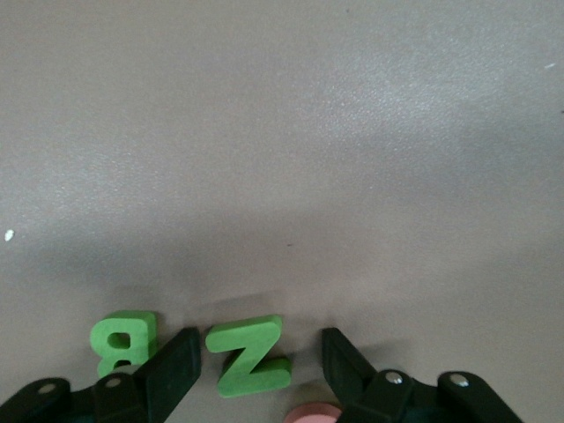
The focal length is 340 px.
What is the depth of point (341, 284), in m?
0.145
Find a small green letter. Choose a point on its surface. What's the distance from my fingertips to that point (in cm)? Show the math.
Where the fingertips would meet: at (261, 337), depth ≈ 16.4 cm
Small green letter: at (124, 337), depth ≈ 14.6 cm
Forward = object depth − fingertip depth = 14.6 − 16.4 = -1.8 cm
Right of the fingertips ≈ -5.8 cm
Down from the fingertips ≈ -0.6 cm
Straight-line distance = √(forward² + right² + down²) = √((-1.8)² + (-5.8)² + (-0.6)²) = 6.1 cm
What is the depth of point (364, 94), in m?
0.137
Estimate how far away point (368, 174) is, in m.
0.140
